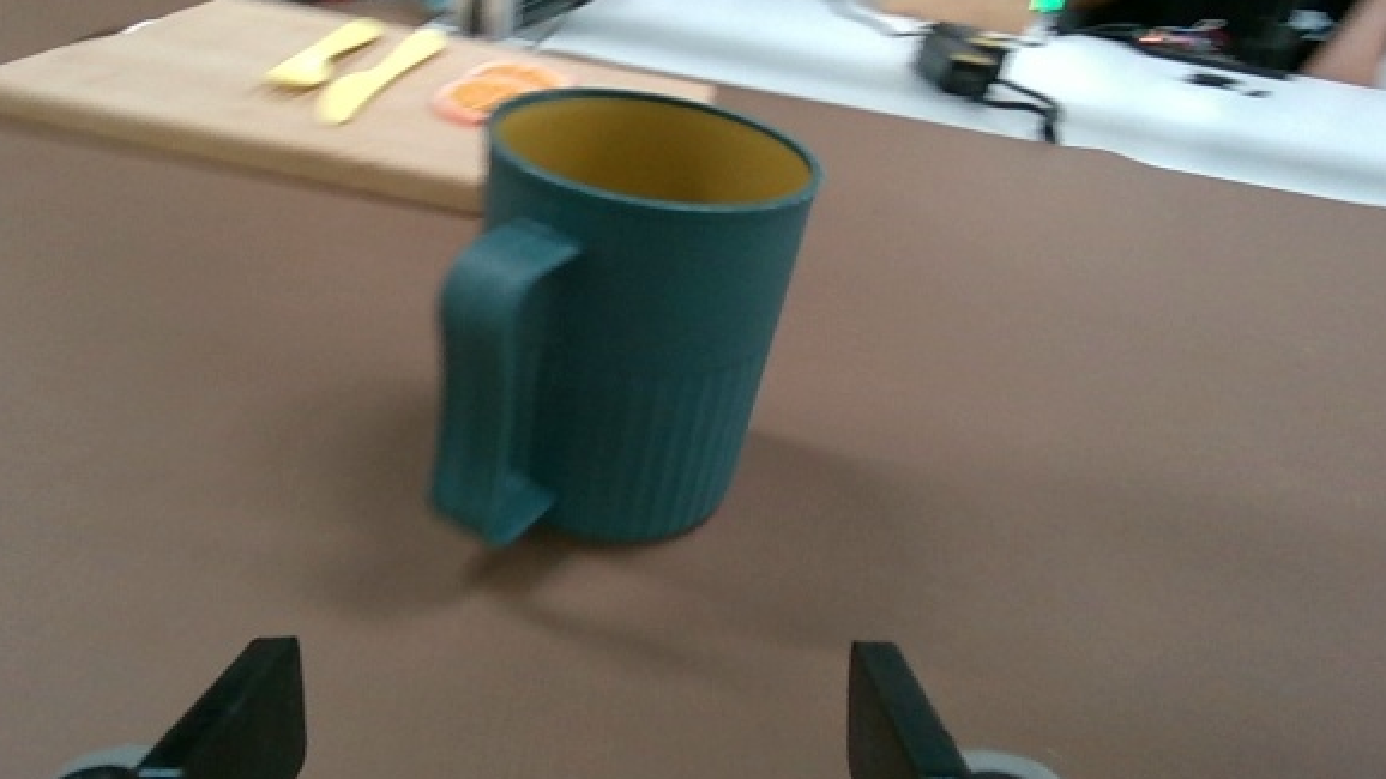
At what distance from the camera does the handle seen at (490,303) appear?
18.7 centimeters or so.
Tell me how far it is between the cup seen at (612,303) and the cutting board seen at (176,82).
Around 35.2 centimeters.
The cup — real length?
It measures roughly 11.9 centimeters.
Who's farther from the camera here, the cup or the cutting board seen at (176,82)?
I'd go with the cutting board.
